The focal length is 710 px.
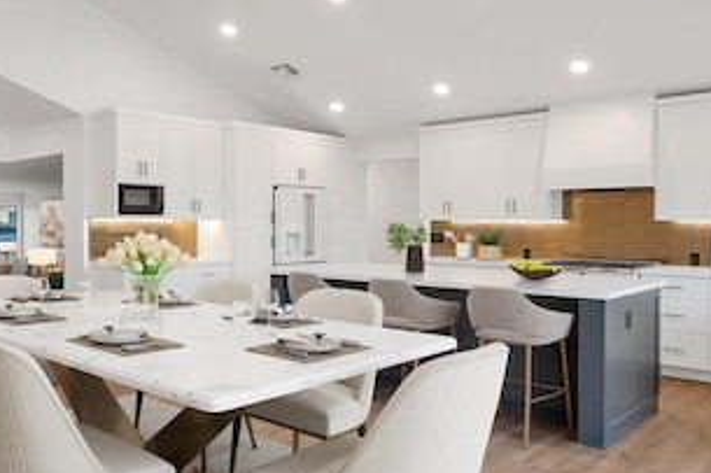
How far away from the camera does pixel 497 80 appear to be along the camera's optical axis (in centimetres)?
626

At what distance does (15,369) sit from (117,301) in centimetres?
179

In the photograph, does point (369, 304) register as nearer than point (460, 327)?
Yes

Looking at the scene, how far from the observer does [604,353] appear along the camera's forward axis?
153 inches

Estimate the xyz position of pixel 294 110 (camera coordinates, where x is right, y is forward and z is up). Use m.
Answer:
(-0.68, 7.68, 1.37)

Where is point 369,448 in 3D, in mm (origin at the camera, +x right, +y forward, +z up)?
(30, 1805, -537)

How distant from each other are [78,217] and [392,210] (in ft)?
12.1

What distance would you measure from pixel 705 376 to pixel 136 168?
4971mm

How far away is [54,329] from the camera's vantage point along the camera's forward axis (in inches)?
108

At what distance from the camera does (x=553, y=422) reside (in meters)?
4.36

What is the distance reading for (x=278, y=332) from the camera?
274 cm

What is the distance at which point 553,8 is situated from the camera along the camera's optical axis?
508cm

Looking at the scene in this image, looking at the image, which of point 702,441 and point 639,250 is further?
point 639,250

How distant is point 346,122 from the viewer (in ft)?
25.6

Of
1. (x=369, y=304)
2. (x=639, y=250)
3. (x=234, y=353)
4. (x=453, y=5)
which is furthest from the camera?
(x=639, y=250)

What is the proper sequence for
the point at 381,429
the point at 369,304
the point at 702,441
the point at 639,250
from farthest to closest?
1. the point at 639,250
2. the point at 702,441
3. the point at 369,304
4. the point at 381,429

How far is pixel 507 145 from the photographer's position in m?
6.88

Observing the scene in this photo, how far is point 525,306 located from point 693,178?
2.78 meters

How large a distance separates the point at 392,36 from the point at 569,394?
3203mm

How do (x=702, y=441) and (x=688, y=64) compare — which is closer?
(x=702, y=441)

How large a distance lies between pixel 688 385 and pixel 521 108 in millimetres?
2793

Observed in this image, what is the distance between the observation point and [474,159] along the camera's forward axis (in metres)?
7.11

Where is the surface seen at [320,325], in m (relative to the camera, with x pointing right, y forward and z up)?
(-0.15, 2.91, -0.36)
